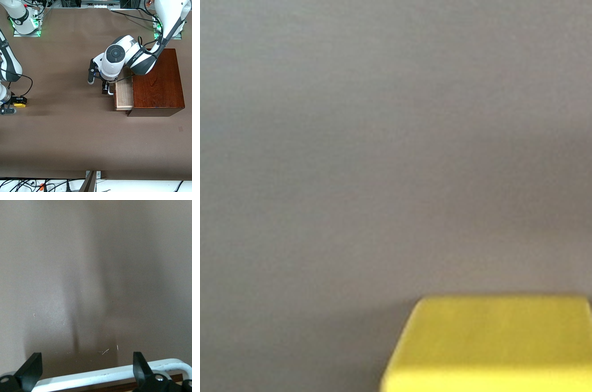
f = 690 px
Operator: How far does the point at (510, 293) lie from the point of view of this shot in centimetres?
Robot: The point at (510, 293) lies at roughly 19.8 centimetres from the camera.
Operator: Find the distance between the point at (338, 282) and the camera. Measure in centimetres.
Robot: The estimated depth of the point at (338, 282) from the camera is 20.8 centimetres.
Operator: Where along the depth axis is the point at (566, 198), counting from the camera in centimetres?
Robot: In camera coordinates, the point at (566, 198) has a depth of 18.9 centimetres.
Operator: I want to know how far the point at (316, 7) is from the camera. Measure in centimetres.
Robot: In camera coordinates, the point at (316, 7) has a depth of 19.2 centimetres.
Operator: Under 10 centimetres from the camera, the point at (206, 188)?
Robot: no
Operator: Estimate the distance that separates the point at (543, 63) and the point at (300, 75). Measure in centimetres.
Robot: The segment joining the point at (543, 63) and the point at (300, 75) has a length of 6.6 centimetres.
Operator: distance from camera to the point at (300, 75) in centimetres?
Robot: Relative to the camera, the point at (300, 75) sits at a depth of 19.7 centimetres.
